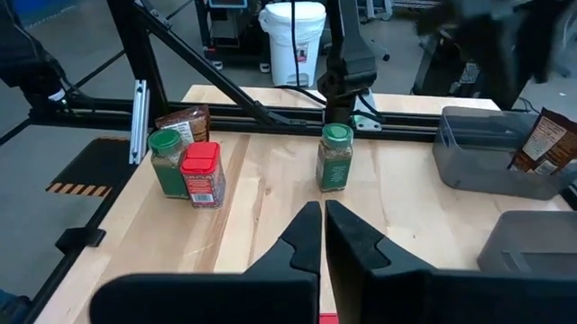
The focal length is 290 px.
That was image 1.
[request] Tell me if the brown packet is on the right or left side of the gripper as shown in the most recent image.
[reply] left
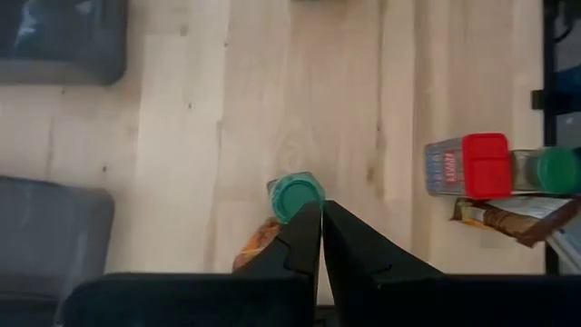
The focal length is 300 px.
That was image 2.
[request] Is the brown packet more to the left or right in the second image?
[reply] right
